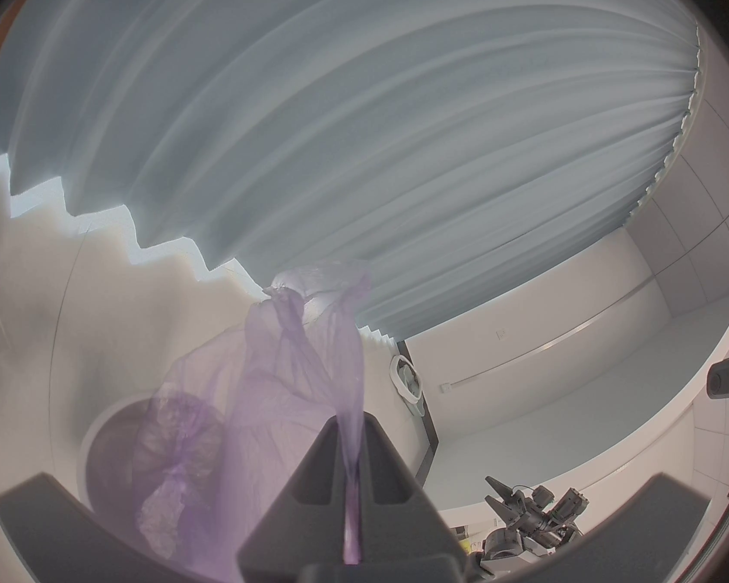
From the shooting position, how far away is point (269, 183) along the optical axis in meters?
0.452

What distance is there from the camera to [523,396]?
1610 mm

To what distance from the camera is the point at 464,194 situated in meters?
0.663

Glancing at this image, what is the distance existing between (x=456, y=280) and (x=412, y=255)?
1.381ft

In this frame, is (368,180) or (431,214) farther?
(431,214)

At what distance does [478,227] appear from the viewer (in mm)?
852

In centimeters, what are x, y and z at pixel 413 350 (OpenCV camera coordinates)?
(45.6, 54.0, 202.4)

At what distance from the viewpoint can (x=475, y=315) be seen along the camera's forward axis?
1.883 meters

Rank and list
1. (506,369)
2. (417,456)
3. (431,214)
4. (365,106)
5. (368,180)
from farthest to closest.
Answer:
(506,369) → (417,456) → (431,214) → (368,180) → (365,106)

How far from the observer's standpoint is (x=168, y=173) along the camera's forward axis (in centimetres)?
30.1

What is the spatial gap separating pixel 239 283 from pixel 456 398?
6.343ft

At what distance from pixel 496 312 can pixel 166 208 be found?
2.177 metres

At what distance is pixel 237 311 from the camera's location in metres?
0.630

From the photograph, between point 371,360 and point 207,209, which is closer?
point 207,209

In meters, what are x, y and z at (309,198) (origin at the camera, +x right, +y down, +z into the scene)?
(-0.121, -0.209, 0.469)

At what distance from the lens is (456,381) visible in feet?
6.002

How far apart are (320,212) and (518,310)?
1912 millimetres

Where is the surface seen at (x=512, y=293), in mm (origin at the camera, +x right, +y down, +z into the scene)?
(1311, 10, 1789)

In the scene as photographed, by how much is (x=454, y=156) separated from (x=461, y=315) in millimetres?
1642

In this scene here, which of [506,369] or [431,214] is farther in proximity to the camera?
[506,369]

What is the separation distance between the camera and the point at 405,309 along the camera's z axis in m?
1.362

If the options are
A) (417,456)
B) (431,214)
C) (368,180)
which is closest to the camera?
(368,180)

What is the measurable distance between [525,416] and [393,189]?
2184 mm
